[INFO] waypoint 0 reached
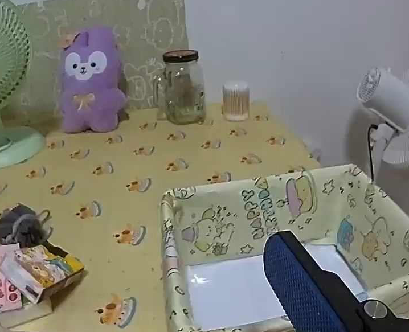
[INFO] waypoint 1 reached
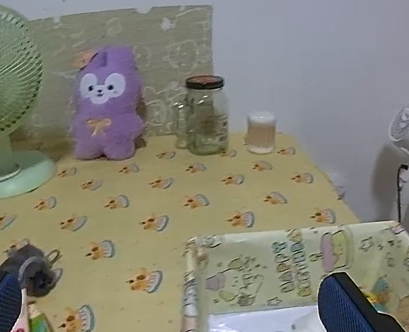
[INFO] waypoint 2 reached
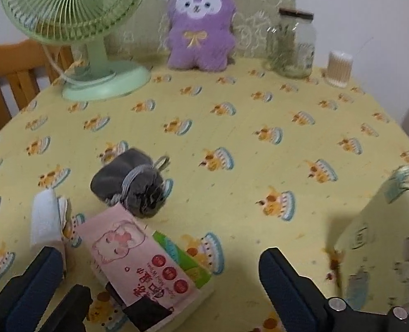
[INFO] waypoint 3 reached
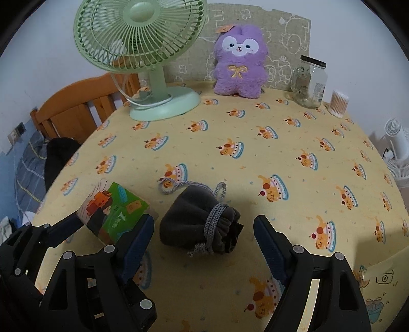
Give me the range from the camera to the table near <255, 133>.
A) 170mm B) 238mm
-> B
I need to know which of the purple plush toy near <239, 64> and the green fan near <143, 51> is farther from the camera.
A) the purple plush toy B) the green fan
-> A
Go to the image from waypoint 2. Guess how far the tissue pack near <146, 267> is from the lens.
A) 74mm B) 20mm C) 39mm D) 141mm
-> D
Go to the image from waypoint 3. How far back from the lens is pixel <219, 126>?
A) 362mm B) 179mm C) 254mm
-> C
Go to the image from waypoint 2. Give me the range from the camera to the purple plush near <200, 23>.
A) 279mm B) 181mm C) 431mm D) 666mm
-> C
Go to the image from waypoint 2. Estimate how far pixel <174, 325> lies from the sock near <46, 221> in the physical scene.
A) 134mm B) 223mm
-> A
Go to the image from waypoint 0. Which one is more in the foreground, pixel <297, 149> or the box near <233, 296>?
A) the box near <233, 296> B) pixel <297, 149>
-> A
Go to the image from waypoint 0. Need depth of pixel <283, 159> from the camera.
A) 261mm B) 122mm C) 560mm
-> C
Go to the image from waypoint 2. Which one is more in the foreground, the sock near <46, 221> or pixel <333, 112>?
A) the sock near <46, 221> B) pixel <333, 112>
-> A
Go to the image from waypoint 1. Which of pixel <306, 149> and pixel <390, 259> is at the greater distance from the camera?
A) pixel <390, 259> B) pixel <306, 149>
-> B
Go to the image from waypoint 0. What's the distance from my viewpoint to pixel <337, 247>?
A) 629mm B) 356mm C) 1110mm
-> B
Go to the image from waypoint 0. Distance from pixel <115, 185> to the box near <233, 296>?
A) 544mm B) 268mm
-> B
